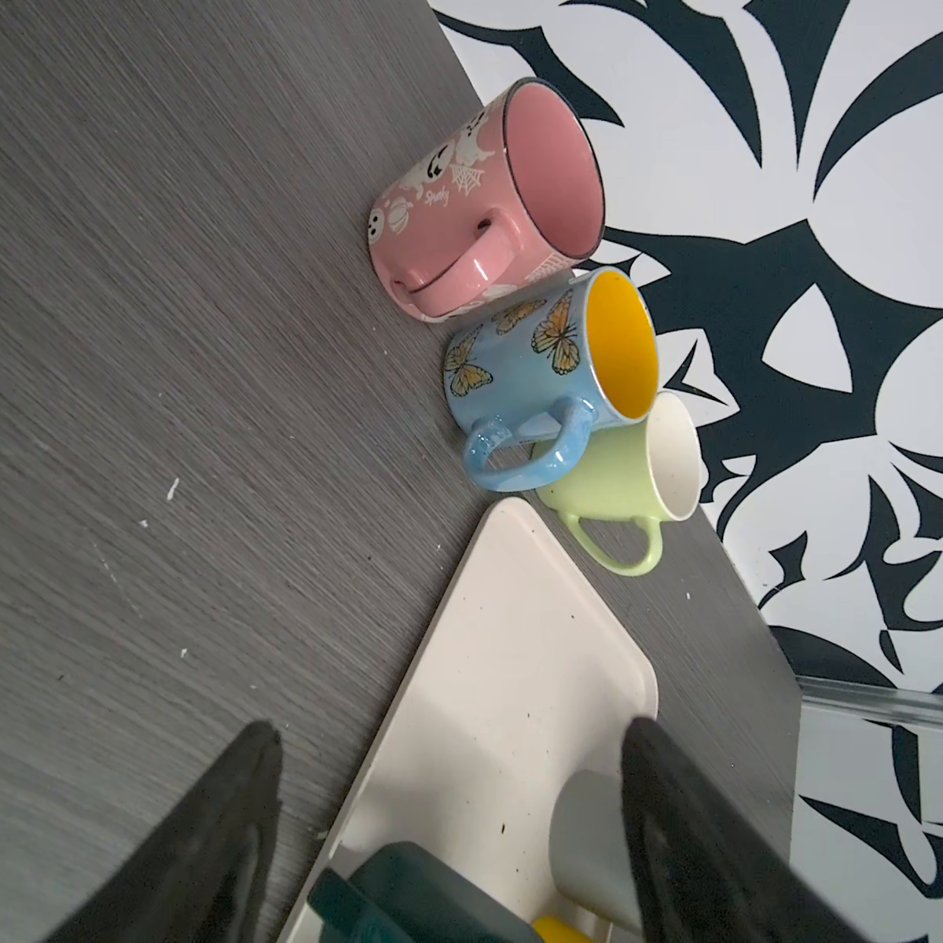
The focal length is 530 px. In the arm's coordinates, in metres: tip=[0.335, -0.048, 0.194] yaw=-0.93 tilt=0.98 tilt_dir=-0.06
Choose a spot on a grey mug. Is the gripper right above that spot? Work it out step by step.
Grey mug: at (586, 834)
Going straight down, the gripper lands at: (442, 755)
Offset right in the image ≈ 0.291 m
Offset up in the image ≈ -0.136 m
Image right, in the arm's axes = (cos(yaw), sin(yaw)) = (cos(-0.93), sin(-0.93)) = (0.598, -0.802)
Image up, in the arm's axes = (-sin(yaw), cos(yaw)) = (0.802, 0.598)
Move = offset right × image right + offset up × image up = 0.291 × (0.598, -0.802) + (-0.136) × (0.802, 0.598) = (0.065, -0.315) m
New position = tip + move = (0.335, -0.048) + (0.065, -0.315) = (0.400, -0.363) m
Length of the move = √(0.065² + (-0.315)²) = 0.322 m
Lined up (within 0.02 m)? 0.322 ≥ 0.02, so no
